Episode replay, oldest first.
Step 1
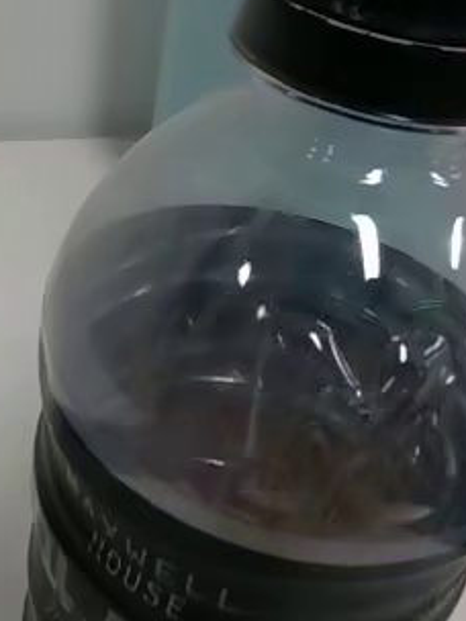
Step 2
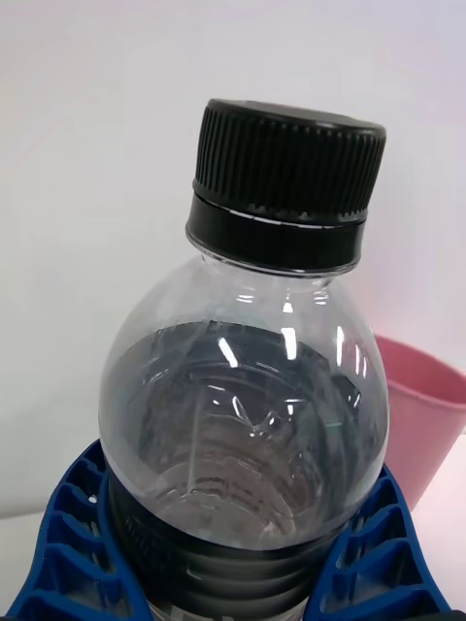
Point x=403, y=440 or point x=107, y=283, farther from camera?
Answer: point x=403, y=440
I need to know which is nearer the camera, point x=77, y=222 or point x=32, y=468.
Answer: point x=77, y=222
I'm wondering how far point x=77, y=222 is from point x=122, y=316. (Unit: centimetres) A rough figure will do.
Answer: 9cm
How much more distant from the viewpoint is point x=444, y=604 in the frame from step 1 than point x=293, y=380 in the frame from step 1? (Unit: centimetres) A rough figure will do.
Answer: 3cm
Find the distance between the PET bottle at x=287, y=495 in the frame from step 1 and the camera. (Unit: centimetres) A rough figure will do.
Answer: 9cm
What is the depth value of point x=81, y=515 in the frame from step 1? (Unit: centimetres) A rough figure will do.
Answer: 10cm
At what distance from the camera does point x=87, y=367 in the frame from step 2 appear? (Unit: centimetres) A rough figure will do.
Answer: 35cm
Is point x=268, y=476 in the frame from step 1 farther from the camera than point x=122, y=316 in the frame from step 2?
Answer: no
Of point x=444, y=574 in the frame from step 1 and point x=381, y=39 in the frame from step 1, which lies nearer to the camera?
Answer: point x=381, y=39 in the frame from step 1
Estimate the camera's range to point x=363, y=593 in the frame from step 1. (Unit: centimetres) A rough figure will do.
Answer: 10cm
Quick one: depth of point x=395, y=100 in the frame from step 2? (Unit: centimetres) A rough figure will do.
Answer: 38cm
